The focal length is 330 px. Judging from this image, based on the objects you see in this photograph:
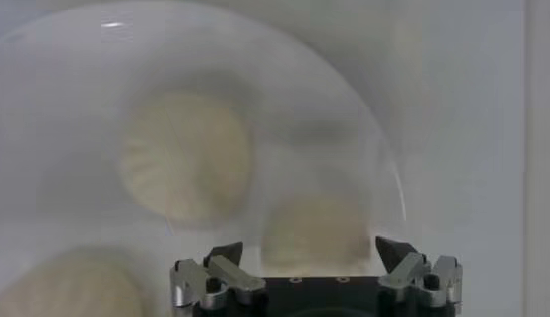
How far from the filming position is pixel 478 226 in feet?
0.983

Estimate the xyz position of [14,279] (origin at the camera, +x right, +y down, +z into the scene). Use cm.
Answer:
(-15.4, 7.2, 20.2)

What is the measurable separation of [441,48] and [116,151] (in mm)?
282

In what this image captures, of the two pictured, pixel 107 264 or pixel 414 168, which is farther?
pixel 414 168

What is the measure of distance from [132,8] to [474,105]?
0.294m

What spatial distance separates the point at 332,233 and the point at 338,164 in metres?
0.054

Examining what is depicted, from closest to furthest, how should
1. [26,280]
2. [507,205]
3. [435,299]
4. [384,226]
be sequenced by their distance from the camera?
[435,299]
[26,280]
[384,226]
[507,205]

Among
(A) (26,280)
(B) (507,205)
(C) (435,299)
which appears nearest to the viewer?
(C) (435,299)

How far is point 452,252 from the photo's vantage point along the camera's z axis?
29.0 centimetres

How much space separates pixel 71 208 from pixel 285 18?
0.650ft

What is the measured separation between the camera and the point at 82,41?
0.659 ft

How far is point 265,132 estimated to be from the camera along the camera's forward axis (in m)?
0.242

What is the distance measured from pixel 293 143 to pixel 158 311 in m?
0.147

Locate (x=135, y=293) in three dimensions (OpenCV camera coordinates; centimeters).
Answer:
(-9.1, 8.8, 21.8)

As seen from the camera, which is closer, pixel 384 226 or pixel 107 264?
pixel 107 264

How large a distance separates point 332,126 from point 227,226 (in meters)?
0.104

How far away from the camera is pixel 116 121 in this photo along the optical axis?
21.9cm

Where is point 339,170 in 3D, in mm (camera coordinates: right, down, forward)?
(49, 9, 249)

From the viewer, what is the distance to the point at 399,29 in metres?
0.284

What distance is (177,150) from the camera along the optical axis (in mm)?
229

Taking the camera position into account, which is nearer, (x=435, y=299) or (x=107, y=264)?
(x=435, y=299)

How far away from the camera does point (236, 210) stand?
0.238m

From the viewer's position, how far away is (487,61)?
0.309m
